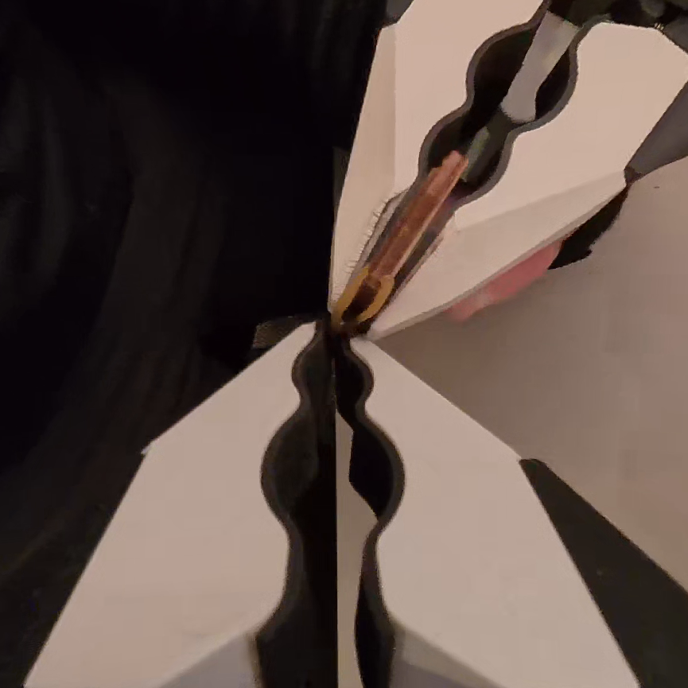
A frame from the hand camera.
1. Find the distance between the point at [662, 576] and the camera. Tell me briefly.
It's roughly 75 mm from the lens.
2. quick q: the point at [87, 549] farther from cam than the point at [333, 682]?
no
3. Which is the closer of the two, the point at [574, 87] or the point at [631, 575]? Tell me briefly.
That would be the point at [631, 575].
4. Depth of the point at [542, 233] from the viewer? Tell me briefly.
About 133 mm from the camera.
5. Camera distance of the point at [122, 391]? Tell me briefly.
Roughly 370 mm.
